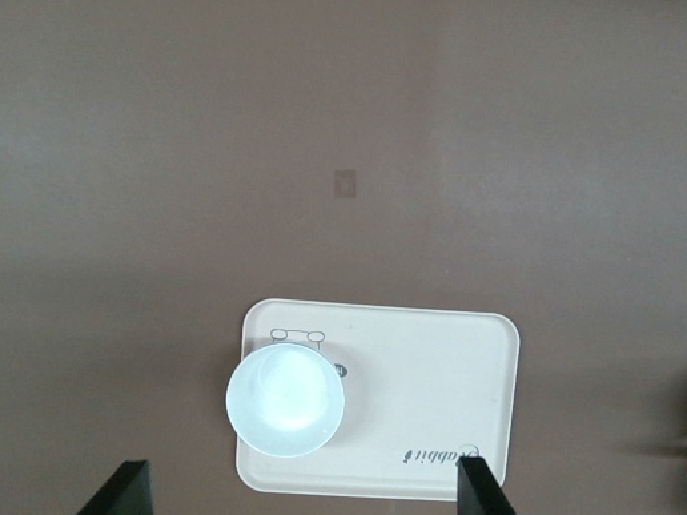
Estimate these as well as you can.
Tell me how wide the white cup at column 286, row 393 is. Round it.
12 centimetres
